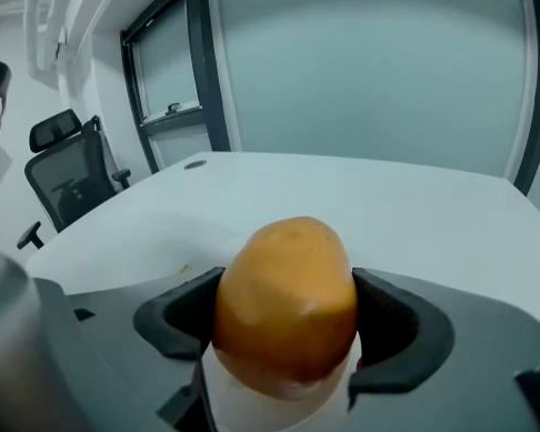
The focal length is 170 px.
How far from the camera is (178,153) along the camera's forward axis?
4.104 ft

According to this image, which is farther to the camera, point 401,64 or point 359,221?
point 401,64

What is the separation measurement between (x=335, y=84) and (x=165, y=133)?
1.319m

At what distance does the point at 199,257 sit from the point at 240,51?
0.965 metres

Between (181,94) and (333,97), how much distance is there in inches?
39.46

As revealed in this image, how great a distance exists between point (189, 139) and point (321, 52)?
102.2cm

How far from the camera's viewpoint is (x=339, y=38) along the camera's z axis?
0.417m

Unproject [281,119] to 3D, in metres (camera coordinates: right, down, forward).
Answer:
(0.052, -0.492, 0.766)

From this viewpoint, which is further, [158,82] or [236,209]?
[158,82]

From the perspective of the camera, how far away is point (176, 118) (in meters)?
0.978

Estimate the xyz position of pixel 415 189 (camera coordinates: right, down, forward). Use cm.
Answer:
(25.1, -3.8, 22.7)

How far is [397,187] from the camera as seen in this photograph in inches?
9.43

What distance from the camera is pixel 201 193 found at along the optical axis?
324mm

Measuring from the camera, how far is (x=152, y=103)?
1072mm

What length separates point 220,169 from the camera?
404mm

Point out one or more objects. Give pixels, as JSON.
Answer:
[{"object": "food", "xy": [285, 300]}]

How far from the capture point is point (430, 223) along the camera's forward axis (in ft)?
0.560

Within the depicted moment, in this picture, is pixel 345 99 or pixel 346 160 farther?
pixel 345 99
